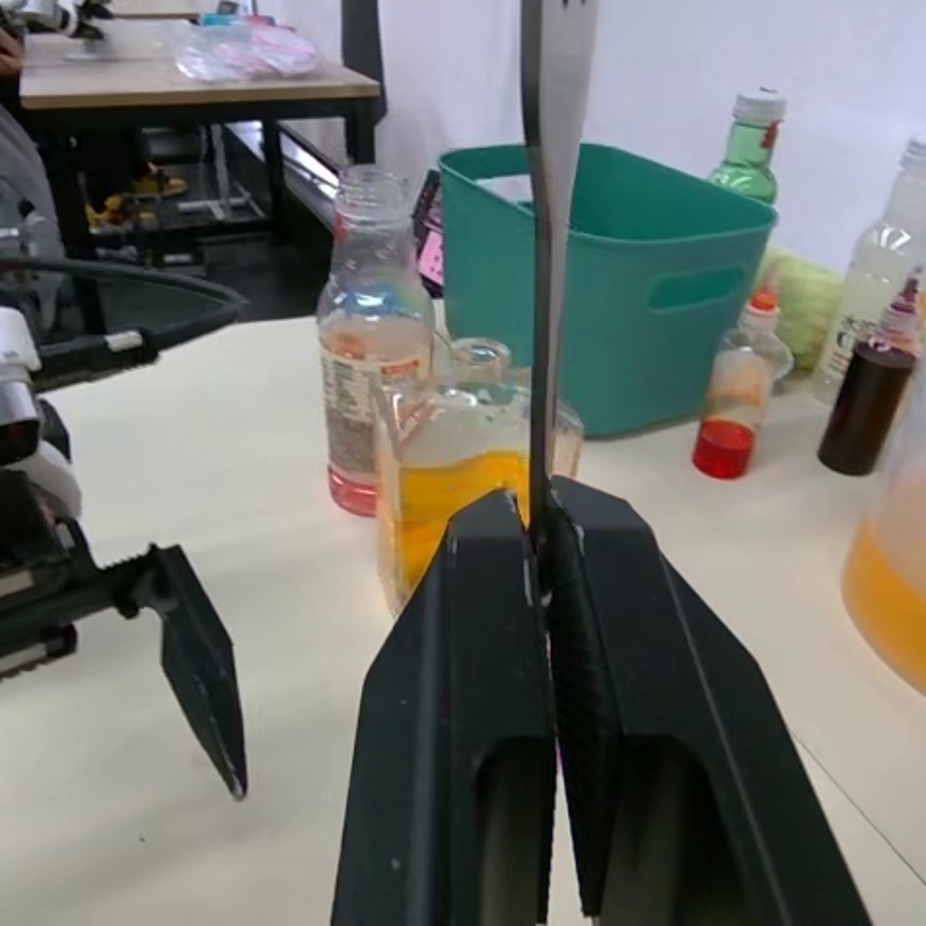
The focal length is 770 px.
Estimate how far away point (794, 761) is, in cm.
6.1
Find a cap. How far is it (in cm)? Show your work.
Location: (759, 107)
Edges: (736, 106), (784, 106)
Size in the image = 784 - 736 = 48 px
Real size: about 3.8 cm
Depth = focal length * real size / size in the image = 770 * 3.8 / 48 = 61.0 cm
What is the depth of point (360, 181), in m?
0.38
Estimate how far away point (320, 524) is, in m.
0.45
